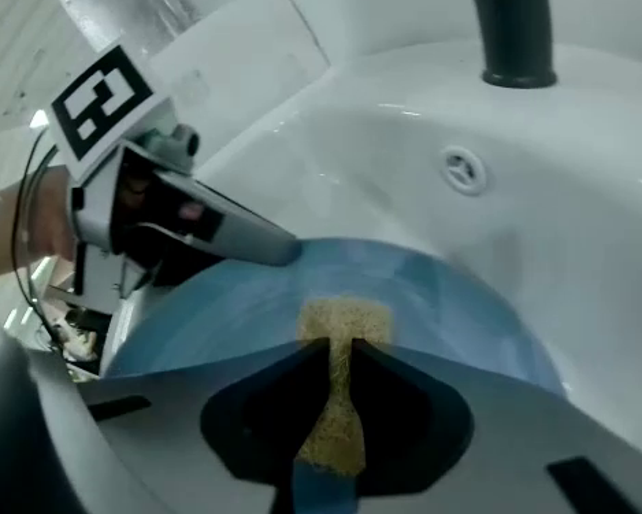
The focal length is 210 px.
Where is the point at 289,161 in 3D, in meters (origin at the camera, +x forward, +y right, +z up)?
(0.279, -0.047, 0.137)

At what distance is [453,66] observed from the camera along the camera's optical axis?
0.097m

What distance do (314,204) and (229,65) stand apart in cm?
32.4

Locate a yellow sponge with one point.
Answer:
(337,384)

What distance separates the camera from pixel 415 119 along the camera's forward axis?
0.105 metres

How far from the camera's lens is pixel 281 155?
0.896 feet

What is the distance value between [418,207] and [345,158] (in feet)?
0.391

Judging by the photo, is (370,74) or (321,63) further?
(321,63)

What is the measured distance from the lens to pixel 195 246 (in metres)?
0.111

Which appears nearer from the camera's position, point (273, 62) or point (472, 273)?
point (472, 273)

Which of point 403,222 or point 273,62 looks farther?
point 273,62

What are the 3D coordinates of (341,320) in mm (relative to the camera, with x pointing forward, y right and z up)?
(119, 12, -37)

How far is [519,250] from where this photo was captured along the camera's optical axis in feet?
0.259

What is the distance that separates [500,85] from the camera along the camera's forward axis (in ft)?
0.214

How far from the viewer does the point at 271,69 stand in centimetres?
30.4

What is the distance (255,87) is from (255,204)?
244 mm

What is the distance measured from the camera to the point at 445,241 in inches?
5.36

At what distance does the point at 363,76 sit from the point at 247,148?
0.589 feet
